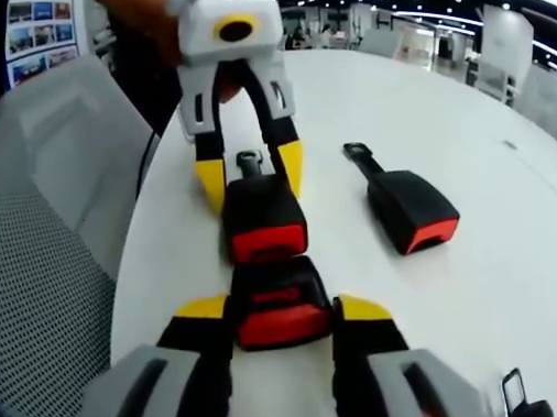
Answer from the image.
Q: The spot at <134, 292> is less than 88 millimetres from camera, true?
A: No.
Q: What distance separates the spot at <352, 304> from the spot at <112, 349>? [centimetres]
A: 14.9 centimetres.
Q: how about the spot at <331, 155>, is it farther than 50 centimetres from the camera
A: No.
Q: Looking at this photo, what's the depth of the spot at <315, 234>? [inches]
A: 6.6 inches.
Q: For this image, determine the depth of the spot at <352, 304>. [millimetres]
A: 101 millimetres.
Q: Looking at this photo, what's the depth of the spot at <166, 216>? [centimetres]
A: 19.2 centimetres.
